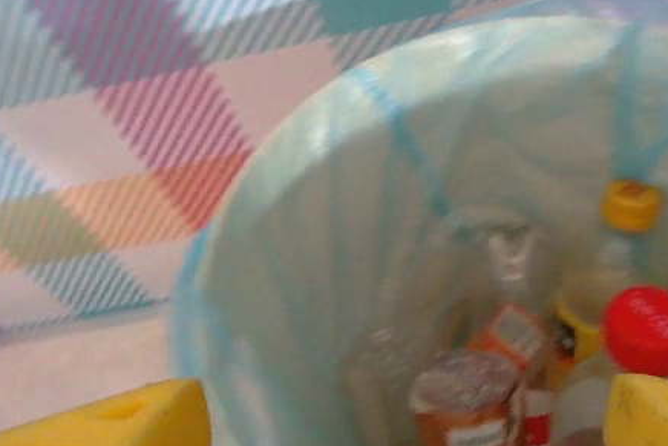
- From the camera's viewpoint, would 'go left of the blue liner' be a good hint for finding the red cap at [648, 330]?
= no
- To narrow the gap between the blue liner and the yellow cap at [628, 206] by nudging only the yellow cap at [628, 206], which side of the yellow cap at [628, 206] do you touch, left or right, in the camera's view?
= right
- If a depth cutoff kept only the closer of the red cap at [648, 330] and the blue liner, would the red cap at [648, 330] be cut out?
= no
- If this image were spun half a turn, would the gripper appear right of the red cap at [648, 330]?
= yes
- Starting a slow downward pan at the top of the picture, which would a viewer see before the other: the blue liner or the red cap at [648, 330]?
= the blue liner
